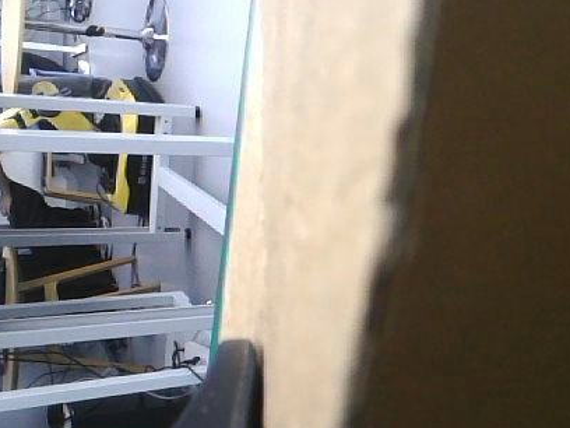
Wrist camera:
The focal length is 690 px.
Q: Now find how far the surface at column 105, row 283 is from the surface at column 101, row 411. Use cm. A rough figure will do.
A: 171 cm
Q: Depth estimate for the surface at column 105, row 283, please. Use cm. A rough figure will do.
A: 392 cm
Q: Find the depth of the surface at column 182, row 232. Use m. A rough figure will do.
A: 3.16 m
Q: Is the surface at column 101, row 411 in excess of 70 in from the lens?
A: yes
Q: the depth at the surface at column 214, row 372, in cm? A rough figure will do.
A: 10 cm
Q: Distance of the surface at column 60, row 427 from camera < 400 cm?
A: yes
